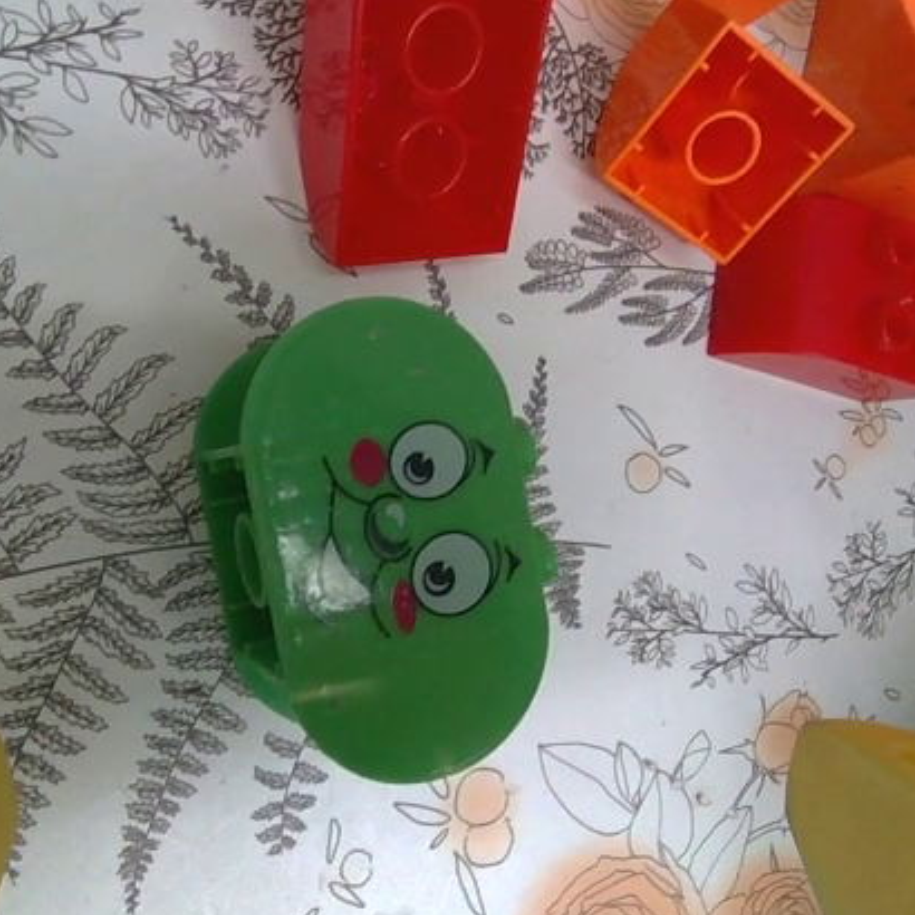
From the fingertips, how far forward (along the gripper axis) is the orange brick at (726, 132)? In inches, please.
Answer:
3.7 inches.
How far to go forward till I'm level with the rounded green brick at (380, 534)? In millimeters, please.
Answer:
25 millimeters.
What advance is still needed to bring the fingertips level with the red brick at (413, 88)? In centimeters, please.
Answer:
6.8 centimeters.
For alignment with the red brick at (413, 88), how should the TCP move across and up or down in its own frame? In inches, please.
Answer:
Right: 0.1 inches, up: 2.5 inches.
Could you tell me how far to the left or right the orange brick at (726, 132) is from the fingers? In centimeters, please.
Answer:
Right: 5.8 centimeters.
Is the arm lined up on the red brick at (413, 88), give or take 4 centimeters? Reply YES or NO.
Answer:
NO.
